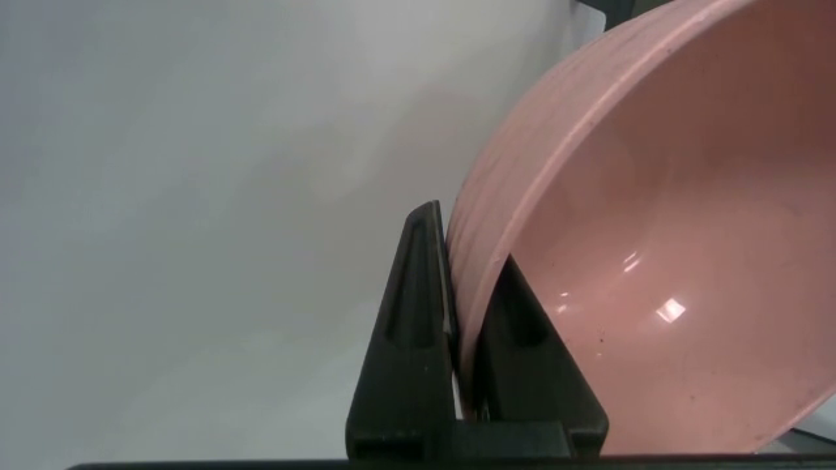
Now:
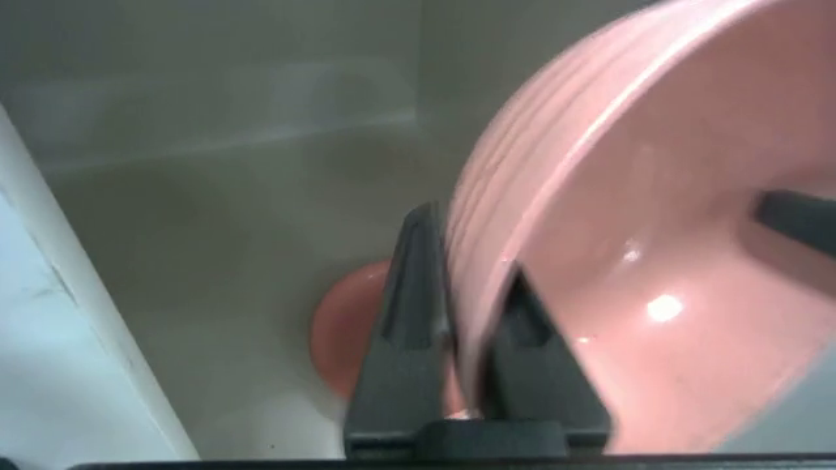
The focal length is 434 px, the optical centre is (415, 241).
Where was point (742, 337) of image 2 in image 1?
out of view
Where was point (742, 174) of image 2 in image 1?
out of view
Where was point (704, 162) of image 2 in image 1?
out of view
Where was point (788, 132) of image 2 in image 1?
out of view
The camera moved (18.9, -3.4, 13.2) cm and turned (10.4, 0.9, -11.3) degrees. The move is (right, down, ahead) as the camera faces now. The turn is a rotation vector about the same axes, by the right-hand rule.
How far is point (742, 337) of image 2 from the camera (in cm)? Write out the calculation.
Match in image 1: out of view, so can't triangulate
Depth ≈ 14.7 cm
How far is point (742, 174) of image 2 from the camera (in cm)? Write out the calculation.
Match in image 1: out of view, so can't triangulate
Depth ≈ 13.8 cm
